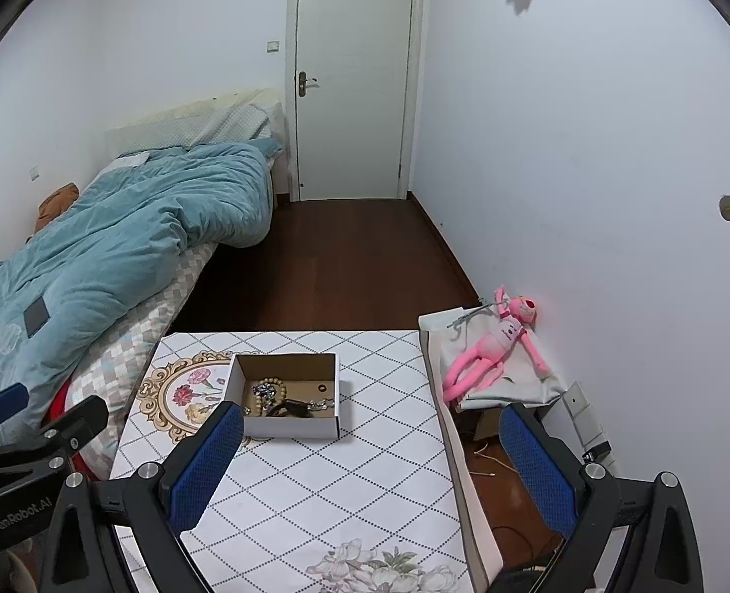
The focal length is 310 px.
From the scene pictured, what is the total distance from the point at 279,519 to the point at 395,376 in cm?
31.9

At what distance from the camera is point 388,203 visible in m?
2.311

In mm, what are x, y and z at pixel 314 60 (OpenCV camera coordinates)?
(-352, -1645, 1656)

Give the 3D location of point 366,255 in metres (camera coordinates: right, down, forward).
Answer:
(0.009, -0.228, 1.702)

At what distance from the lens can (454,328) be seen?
37.93 inches

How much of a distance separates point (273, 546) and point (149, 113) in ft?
8.944

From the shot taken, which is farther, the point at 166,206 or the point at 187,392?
the point at 166,206

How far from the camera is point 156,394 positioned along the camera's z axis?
0.473 metres

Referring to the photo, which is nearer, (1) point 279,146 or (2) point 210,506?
(2) point 210,506

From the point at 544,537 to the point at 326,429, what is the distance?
78.8 cm

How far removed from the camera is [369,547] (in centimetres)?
30.7

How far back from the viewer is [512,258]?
1.017m

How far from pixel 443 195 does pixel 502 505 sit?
5.096 feet

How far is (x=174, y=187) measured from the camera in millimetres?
1069

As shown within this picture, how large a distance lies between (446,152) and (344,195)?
1028 mm

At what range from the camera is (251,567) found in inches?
10.53

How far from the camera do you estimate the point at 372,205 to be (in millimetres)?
2283

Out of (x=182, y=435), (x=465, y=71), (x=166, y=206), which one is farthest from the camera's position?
(x=465, y=71)

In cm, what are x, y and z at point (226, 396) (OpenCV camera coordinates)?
(-21.2, 15.0, 42.0)

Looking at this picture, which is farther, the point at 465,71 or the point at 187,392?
the point at 465,71

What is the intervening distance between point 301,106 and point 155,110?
3.908 feet

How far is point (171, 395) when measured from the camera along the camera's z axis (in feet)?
1.568

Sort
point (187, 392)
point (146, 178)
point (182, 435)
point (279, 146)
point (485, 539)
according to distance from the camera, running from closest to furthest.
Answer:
point (485, 539)
point (182, 435)
point (187, 392)
point (146, 178)
point (279, 146)
